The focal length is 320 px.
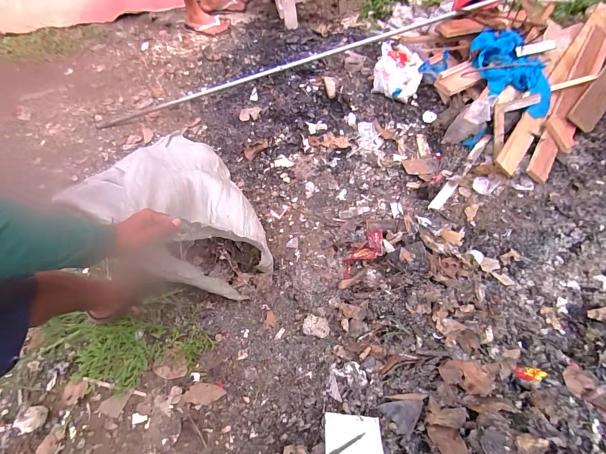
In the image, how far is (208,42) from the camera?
5.778ft

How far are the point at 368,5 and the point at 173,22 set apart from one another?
1126mm

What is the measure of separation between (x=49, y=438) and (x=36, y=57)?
208.1cm

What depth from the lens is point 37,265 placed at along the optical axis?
427 mm

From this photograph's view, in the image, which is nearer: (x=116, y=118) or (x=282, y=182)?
(x=282, y=182)

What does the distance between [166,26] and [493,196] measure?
197.7 cm

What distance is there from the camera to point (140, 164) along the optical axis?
101.8cm

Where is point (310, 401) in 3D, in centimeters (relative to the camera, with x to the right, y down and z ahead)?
(1.8, 43.2, 79.1)

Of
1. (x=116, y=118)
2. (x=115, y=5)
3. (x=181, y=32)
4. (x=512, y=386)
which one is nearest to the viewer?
(x=512, y=386)

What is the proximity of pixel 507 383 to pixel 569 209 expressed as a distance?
2.175ft

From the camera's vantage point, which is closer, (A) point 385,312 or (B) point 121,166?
(A) point 385,312

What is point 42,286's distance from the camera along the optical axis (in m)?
0.605

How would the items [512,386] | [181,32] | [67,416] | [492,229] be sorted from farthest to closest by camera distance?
[181,32]
[492,229]
[67,416]
[512,386]

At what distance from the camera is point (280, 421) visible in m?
0.789

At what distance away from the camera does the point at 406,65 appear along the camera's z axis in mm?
1332

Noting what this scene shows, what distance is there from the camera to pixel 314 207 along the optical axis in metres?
1.121

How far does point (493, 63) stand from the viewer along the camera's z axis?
1243 mm

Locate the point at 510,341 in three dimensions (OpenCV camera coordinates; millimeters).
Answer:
(509, 282, 788)

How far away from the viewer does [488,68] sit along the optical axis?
124.0 cm

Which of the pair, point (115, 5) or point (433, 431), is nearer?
point (433, 431)

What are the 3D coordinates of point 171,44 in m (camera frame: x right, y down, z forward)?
(-0.734, -1.018, 1.780)

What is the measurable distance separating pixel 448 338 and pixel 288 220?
1.960ft

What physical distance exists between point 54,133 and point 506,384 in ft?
6.264
